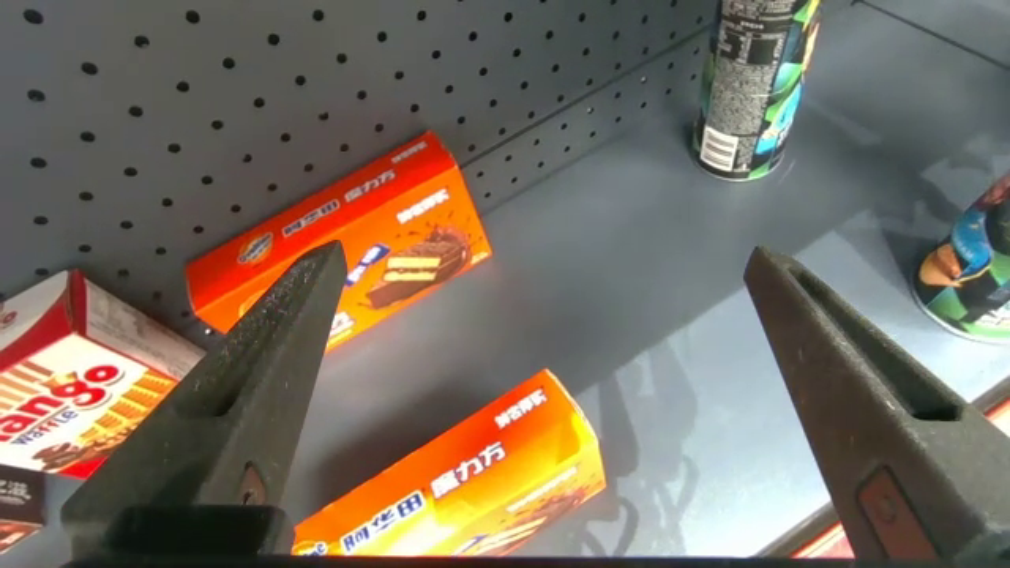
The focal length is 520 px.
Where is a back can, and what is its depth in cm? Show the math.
Pixel: (755, 79)
Edge pixels: (702, 72), (800, 96)
Size in pixels = √((800 - 702)² + (96 - 72)²) = 101 px
True size ≈ 6.3 cm
Depth = focal length · true size / size in pixels = 520 · 6.3 / 101 = 32.4 cm
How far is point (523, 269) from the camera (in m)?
0.381
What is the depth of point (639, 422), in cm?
30.6
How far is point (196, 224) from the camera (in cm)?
30.4
